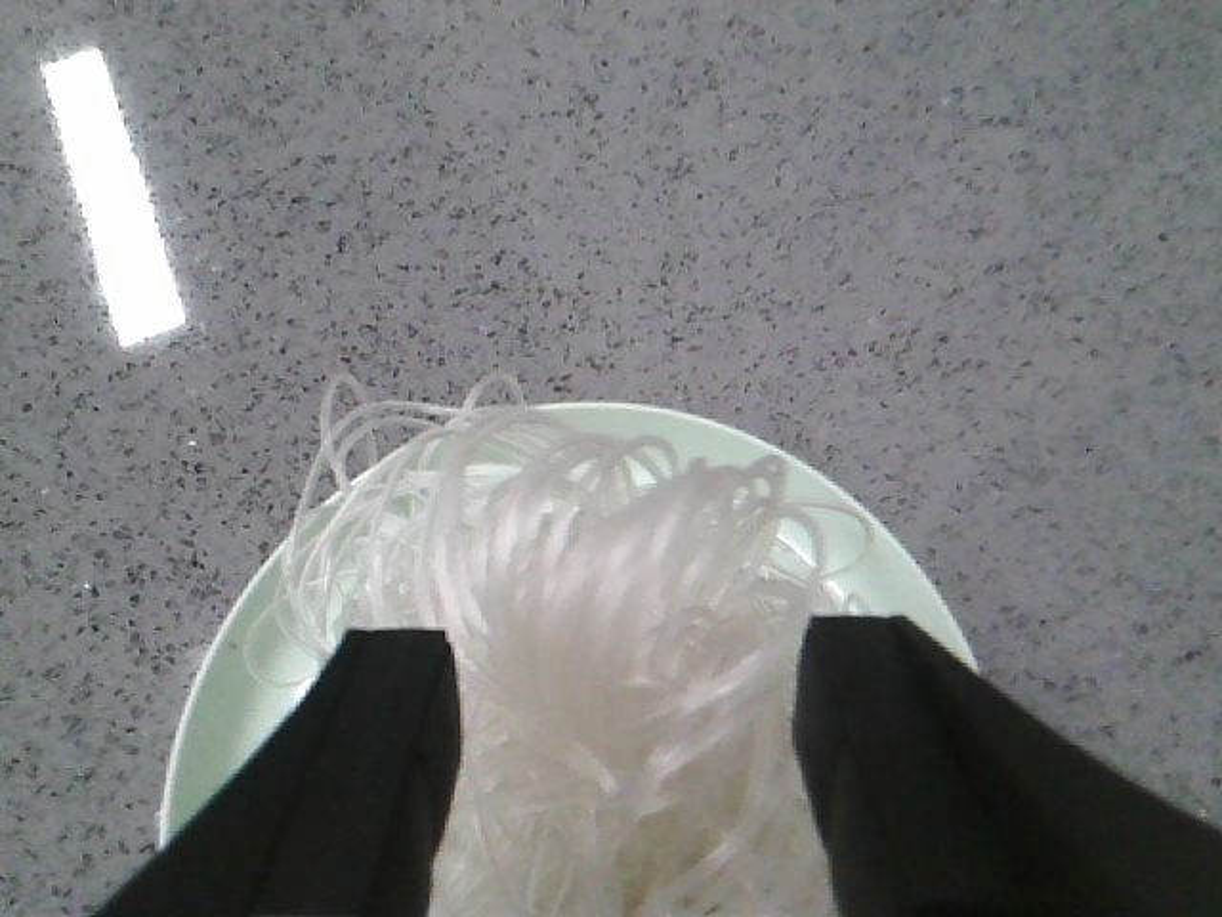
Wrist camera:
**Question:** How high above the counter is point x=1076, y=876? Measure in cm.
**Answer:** About 16.2 cm

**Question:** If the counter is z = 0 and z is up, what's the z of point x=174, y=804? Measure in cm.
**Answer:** About 1.8 cm

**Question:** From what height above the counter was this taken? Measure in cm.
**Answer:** About 23.6 cm

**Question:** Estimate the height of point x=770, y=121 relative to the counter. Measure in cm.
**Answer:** About 0.0 cm

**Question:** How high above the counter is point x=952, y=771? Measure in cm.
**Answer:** About 14.8 cm

